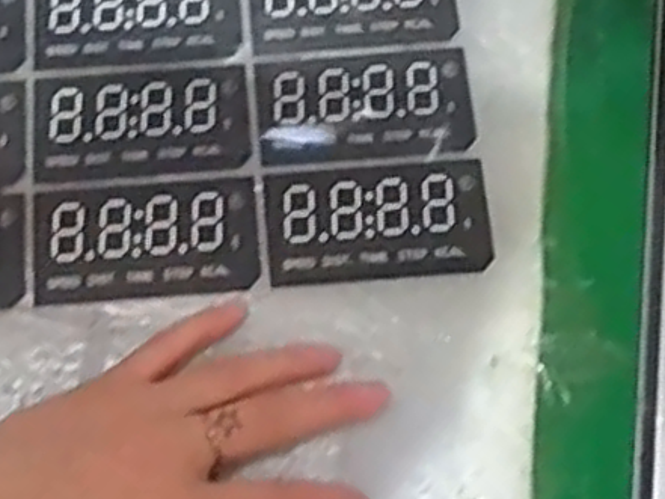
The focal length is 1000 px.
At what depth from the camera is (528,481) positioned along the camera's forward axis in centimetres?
39.1

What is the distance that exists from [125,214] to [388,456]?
0.14 metres

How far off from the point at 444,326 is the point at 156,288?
117 mm

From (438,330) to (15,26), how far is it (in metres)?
0.23

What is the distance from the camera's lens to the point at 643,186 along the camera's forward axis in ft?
1.43

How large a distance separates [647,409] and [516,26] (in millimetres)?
173

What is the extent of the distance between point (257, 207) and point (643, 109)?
6.94 inches

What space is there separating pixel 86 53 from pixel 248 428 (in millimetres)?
185

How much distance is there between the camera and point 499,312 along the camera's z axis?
0.41 m

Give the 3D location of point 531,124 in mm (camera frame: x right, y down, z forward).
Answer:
(85, -54, 435)

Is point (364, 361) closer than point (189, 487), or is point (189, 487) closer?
point (189, 487)

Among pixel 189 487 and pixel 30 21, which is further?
pixel 30 21

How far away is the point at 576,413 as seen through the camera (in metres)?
0.40

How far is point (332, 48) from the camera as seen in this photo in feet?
1.44

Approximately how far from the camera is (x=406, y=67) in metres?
0.44

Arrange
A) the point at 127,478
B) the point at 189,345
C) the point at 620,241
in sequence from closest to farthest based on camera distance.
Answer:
the point at 127,478 → the point at 189,345 → the point at 620,241

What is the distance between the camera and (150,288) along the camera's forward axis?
0.41m

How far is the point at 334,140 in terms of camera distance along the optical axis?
0.43 metres

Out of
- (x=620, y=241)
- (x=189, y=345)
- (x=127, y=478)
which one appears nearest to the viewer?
(x=127, y=478)

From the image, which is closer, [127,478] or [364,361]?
[127,478]

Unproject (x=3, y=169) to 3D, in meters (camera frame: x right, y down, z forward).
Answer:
(-0.138, -0.034, 0.416)

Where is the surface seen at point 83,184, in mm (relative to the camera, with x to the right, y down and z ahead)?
(-104, -27, 414)

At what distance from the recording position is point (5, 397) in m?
0.39
